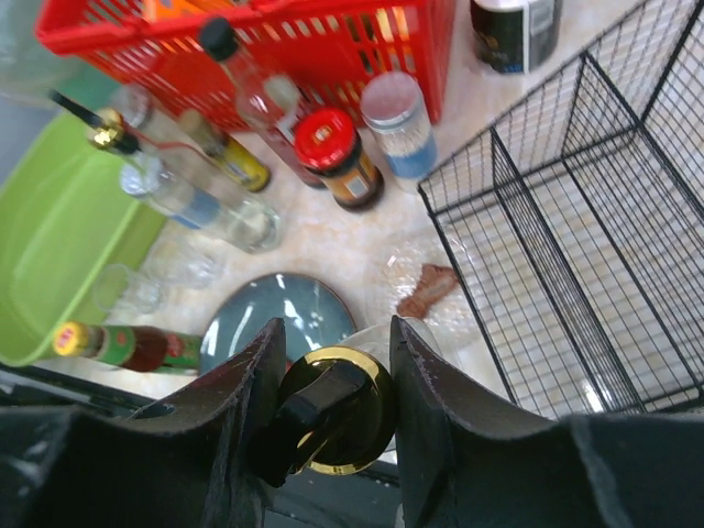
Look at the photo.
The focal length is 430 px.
To grasp the red-lidded jar @ (328, 142), the gripper must open about 2.1 inches.
Comparing the red-lidded jar @ (328, 142) with the blue plate @ (319, 319), the nearer to the camera is the red-lidded jar.
A string stretched from the lime-green tray @ (69, 222) to the blue plate @ (319, 319) would measure 19.8 inches.
The lime-green tray @ (69, 222) has a depth from the camera of 28.3 inches.
